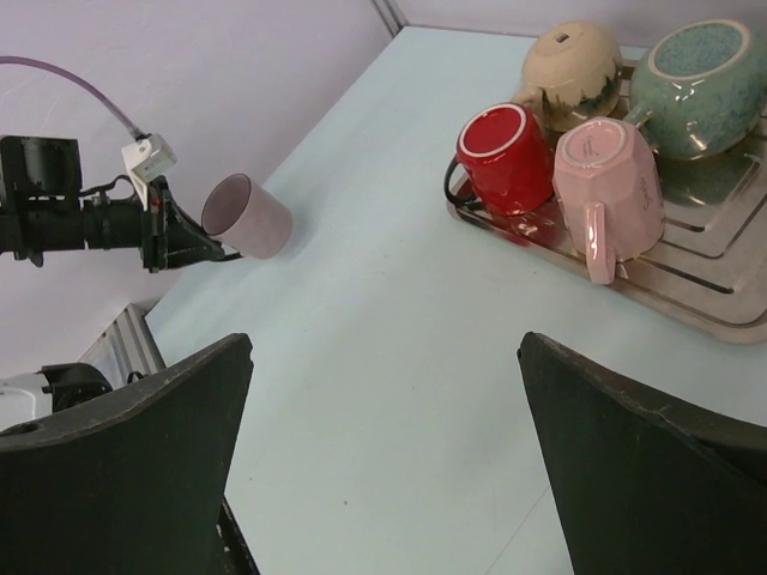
Prompt: To bring the red mug @ (505, 155) to the middle of the view, should the viewport pan left or right?
Response: Right

Prompt: After the wrist spins the camera 360 degrees about its viewing axis, where does the red mug @ (505, 155) appear, right or left?
Response: Right

